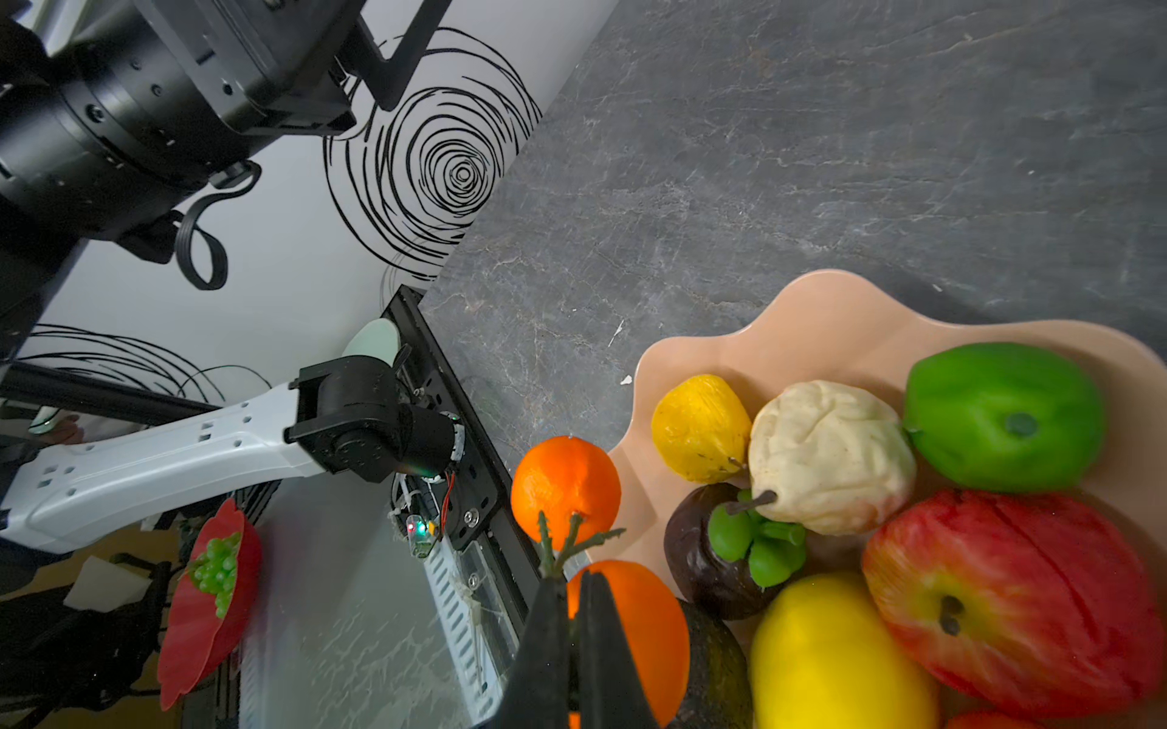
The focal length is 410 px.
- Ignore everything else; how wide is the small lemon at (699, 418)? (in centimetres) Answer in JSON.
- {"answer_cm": 5.0}
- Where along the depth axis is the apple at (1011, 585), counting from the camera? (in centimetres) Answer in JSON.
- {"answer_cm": 12.1}
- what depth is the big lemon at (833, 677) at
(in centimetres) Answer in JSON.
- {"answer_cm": 15.2}
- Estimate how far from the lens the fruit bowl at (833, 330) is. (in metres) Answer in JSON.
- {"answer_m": 0.209}
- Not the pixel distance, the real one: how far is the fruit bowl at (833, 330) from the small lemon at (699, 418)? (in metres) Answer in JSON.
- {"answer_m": 0.081}
